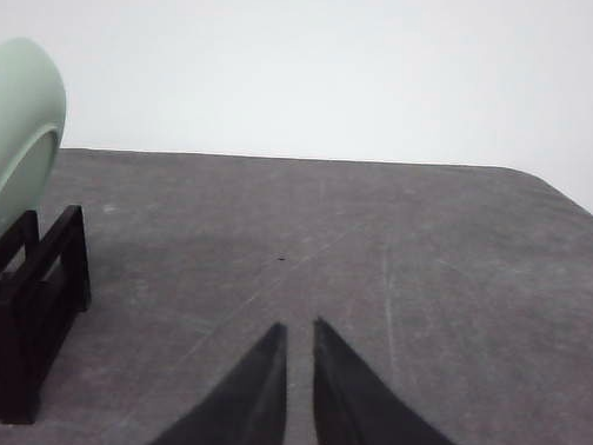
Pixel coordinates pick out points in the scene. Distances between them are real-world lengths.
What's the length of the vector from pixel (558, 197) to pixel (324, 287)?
I'd say 40.2 cm.

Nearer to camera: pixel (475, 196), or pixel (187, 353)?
Pixel (187, 353), I think.

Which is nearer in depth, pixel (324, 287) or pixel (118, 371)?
Pixel (118, 371) is the nearer one.

